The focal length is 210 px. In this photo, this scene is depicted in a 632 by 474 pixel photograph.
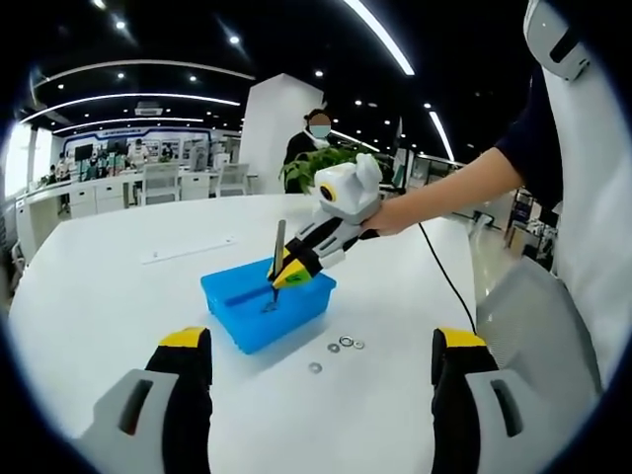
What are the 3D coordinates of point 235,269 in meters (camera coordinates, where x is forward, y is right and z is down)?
(0.294, -0.128, 0.048)

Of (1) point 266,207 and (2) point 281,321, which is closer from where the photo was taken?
(2) point 281,321

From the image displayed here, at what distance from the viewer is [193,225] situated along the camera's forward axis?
577 millimetres

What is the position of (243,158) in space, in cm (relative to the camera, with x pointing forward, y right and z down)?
(334.8, -136.6, -140.6)

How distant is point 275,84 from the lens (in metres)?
2.76

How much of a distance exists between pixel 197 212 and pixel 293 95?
3.18m

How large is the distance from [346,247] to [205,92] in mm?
5206

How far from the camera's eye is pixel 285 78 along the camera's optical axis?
8.802 ft

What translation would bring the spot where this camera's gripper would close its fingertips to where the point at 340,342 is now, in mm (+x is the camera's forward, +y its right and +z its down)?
(138, 23, 82)

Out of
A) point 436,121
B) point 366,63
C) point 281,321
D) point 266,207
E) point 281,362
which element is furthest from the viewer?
point 436,121

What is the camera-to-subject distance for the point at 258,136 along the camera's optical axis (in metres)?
3.08

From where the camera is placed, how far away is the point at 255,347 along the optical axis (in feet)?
0.69

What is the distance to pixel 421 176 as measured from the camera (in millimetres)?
5061

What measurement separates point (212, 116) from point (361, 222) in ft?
19.95

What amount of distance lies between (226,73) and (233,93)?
89.3cm

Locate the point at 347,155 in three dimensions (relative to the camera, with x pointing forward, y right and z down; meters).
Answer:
(0.781, 0.107, -0.326)

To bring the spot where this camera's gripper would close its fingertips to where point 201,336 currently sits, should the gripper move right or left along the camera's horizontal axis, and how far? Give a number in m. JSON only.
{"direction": "left", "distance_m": 0.065}

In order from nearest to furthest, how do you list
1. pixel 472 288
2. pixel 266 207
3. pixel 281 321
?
1. pixel 281 321
2. pixel 472 288
3. pixel 266 207

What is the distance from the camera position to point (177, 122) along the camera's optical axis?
3.97 metres

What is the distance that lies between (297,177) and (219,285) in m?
0.57

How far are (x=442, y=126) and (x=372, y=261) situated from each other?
15.982ft

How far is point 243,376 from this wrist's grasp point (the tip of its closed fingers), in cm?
14.0

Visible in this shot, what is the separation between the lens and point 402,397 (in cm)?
16.8

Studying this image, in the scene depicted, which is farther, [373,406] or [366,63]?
[366,63]

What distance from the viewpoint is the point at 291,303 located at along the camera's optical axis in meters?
0.32

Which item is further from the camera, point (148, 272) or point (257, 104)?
point (257, 104)

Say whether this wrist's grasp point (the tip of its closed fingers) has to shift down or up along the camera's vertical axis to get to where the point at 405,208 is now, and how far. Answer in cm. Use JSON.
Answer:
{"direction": "up", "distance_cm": 9.8}
